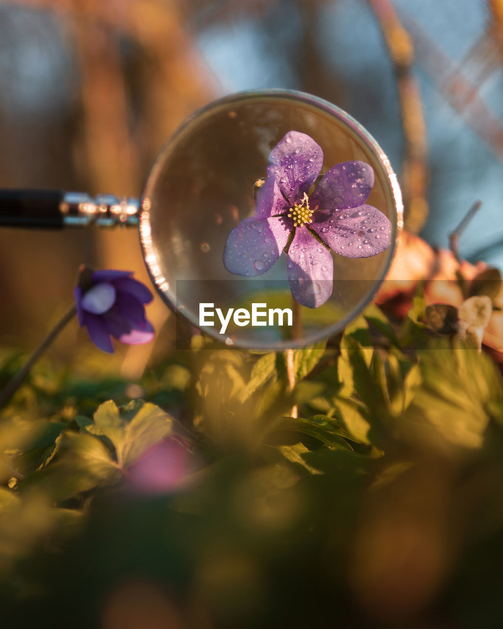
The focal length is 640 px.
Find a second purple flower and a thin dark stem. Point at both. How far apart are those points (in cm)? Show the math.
Second purple flower: pixel (307, 220), depth: about 13.8 cm
Thin dark stem: pixel (291, 353), depth: about 13.3 cm
Difference in the image plane: about 2.8 cm
Depth difference = 13.8 - 13.3 = 0.5 cm
Straight-line distance = sqrt(difference in the image plane^2 + depth difference^2) = sqrt(2.8^2 + 0.5^2) = 2.8 cm
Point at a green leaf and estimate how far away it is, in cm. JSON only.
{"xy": [74, 469], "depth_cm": 11.0}
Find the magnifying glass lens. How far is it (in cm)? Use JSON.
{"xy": [226, 198], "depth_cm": 15.9}
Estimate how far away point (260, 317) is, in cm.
14.9
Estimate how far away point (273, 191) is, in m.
0.135
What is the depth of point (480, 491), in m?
0.082
